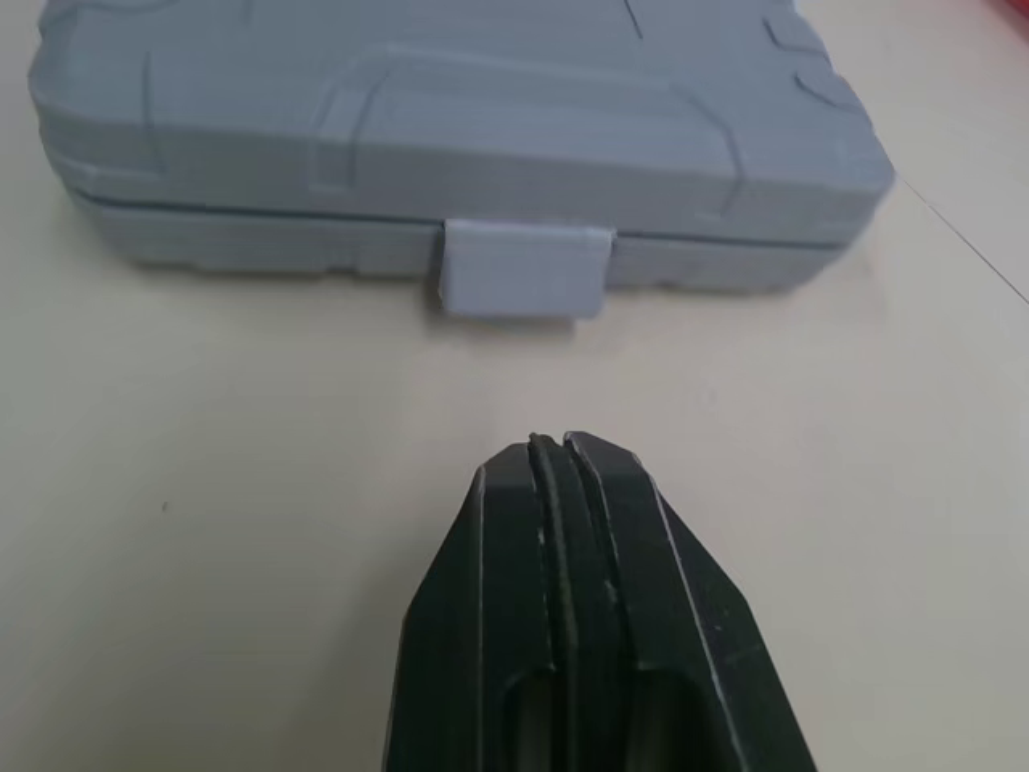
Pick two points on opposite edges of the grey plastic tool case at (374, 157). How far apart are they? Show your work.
Real size: about 18.2 cm
Edges: (50, 157), (886, 157)
Apparent size = 886 - 50 = 836 px
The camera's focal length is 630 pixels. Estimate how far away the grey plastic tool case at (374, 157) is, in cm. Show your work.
Distance from the camera = focal length * real size / apparent size = 630 * 18.2 / 836 = 13.7 cm
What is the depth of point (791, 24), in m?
0.176
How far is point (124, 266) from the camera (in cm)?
13.7
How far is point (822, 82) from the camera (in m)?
0.161
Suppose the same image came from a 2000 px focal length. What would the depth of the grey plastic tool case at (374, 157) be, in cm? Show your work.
Distance from the camera = focal length * real size / apparent size = 2000 * 18.2 / 836 = 43.5 cm
